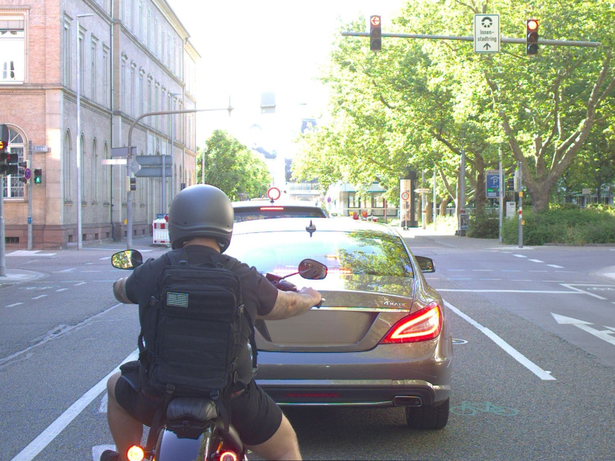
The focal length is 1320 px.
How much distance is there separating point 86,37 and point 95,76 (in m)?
2.86

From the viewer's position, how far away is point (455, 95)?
7122cm

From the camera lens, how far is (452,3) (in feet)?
189

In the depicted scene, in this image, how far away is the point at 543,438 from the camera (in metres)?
8.83

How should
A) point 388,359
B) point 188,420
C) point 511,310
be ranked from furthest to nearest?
point 511,310 → point 388,359 → point 188,420

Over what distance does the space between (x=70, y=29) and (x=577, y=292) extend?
93.1 ft

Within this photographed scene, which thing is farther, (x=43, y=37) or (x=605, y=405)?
(x=43, y=37)

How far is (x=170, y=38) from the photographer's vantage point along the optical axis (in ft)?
251

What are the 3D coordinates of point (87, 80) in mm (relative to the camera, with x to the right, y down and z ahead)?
(-8605, -5823, 51521)

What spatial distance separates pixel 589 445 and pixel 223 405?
4.47 metres

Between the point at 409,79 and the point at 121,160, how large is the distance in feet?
74.6

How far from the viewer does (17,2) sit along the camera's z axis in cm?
4834

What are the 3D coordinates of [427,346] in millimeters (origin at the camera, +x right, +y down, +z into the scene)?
(731, 706, 8044)

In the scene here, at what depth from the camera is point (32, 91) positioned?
48.4 metres

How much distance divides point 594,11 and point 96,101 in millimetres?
19905

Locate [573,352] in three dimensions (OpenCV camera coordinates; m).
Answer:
(2.87, 1.30, 14.17)

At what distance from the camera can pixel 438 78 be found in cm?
6921

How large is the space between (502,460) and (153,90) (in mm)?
63113

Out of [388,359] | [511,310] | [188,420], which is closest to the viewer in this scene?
[188,420]

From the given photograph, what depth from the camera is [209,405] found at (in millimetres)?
4758

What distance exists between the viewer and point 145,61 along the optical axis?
65587 mm

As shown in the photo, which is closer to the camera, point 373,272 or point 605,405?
point 373,272

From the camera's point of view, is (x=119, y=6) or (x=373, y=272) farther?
(x=119, y=6)
